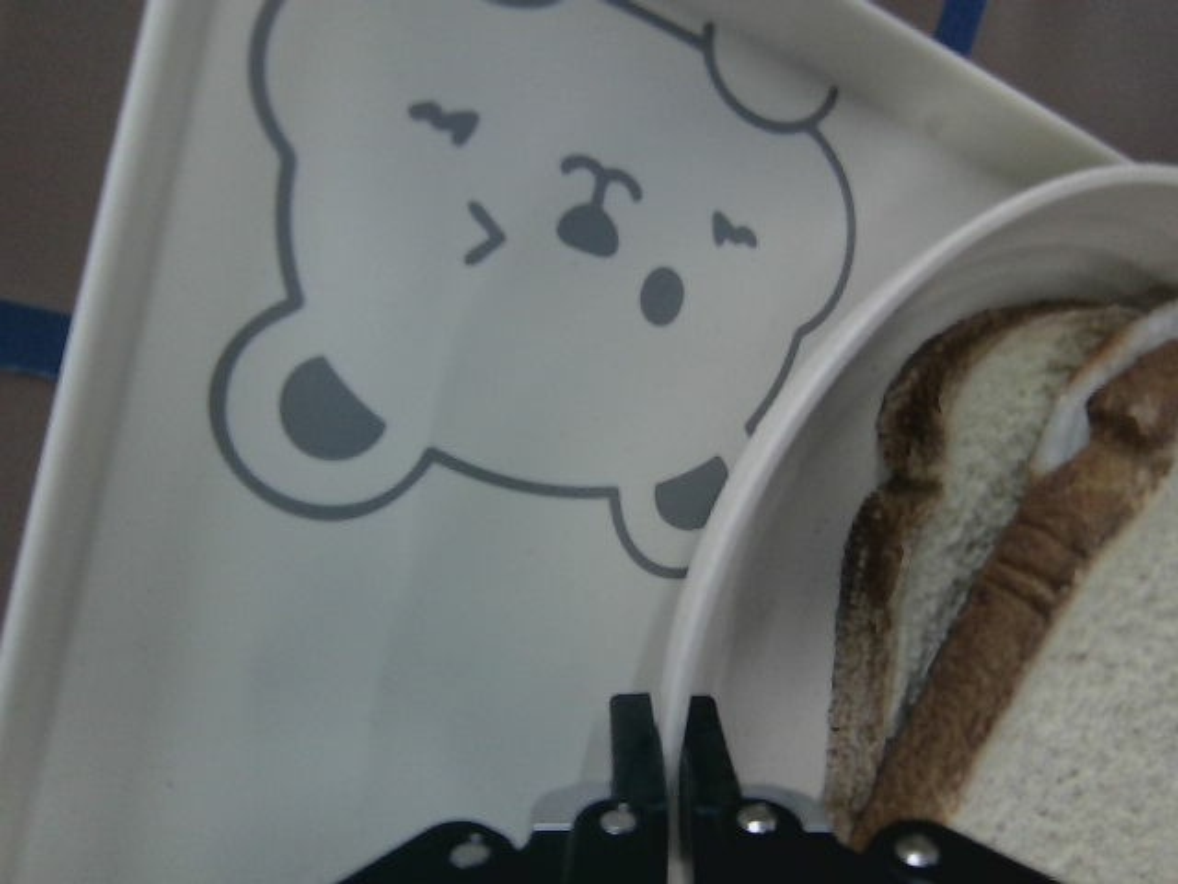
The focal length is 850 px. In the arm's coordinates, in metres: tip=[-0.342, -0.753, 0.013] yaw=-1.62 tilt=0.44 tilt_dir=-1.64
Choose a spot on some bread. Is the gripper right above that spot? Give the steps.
Bread: pixel (967, 406)
Where the gripper would land: (630, 725)
Gap right in the image ≈ 0.046 m
Gap up in the image ≈ 0.063 m
Image right, in the arm's axes = (cos(yaw), sin(yaw)) = (cos(-1.62), sin(-1.62)) = (-0.049, -0.999)
Image up, in the arm's axes = (-sin(yaw), cos(yaw)) = (0.999, -0.049)
Move = gap right × image right + gap up × image up = 0.046 × (-0.049, -0.999) + 0.063 × (0.999, -0.049) = (0.061, -0.049) m
Goal = tip + move = (-0.342, -0.753) + (0.061, -0.049) = (-0.281, -0.802) m
Length of the move = √(0.061² + (-0.049)²) = 0.078 m
Lined up (within 0.02 m)? 0.078 ≥ 0.02, so no
